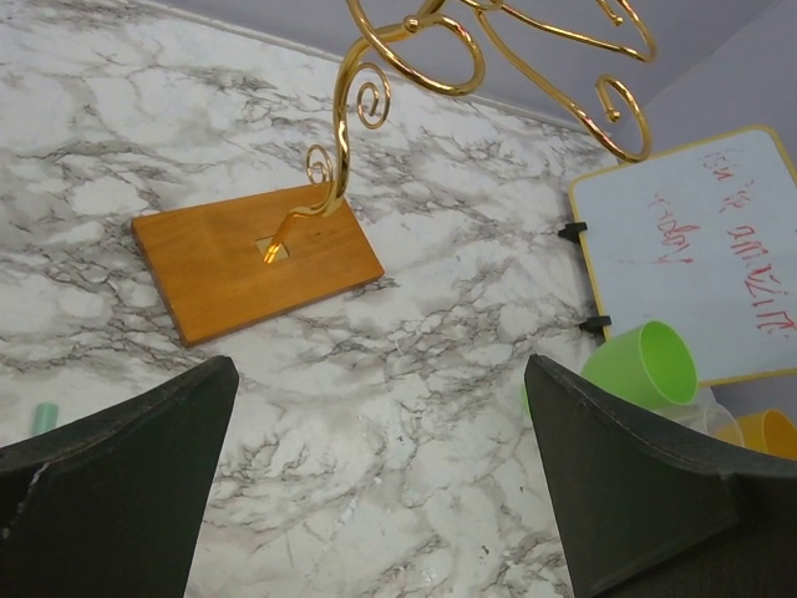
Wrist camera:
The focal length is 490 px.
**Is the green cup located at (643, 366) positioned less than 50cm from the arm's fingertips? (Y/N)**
Y

